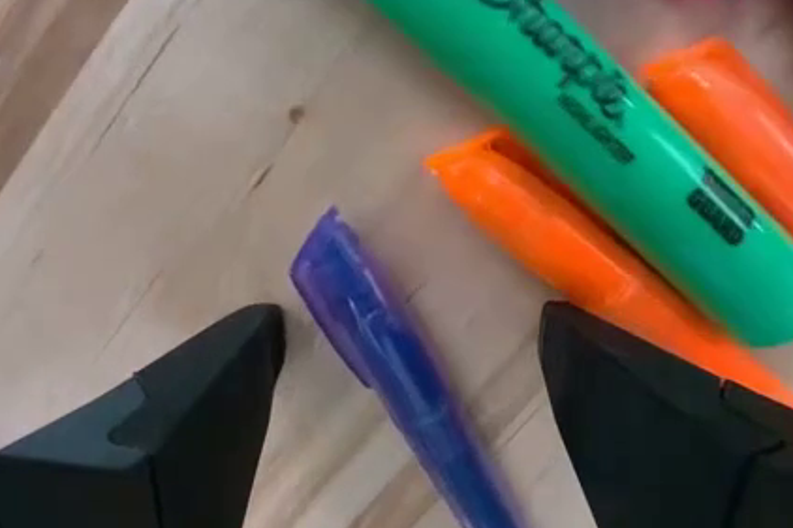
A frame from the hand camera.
Input: Along the image's horizontal, which way should someone push the fat green marker located at 583,91 to move it toward the slim purple marker located at 397,382, left or right?
Output: left
Input: Which would a vertical shutter slit moving right-to-left across the frame expose last, the fat green marker located at 583,91 or the slim purple marker located at 397,382?
Output: the slim purple marker
